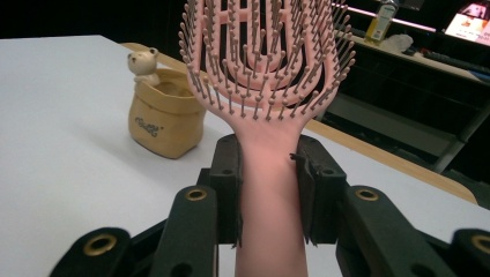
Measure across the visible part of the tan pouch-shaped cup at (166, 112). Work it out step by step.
True size ≈ 10.1 cm
Edges: (166, 68), (167, 157)
Apparent size = √((167 - 166)² + (157 - 68)²) = 89 px
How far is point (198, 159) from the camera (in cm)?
29.0
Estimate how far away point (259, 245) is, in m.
0.081
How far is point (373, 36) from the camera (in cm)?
110.9
